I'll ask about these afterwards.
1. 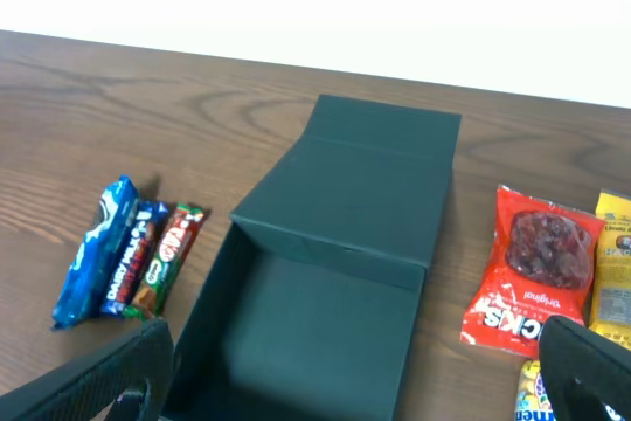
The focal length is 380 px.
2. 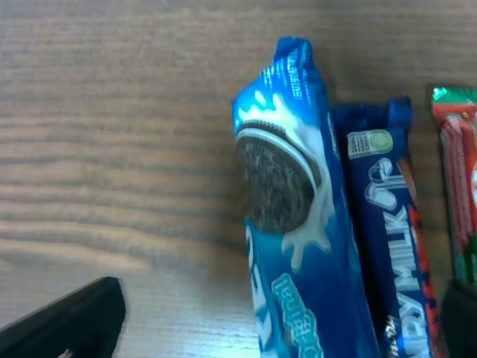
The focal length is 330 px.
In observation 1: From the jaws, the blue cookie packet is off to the left as seen in the photo.
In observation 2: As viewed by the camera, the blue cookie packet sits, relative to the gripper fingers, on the right.
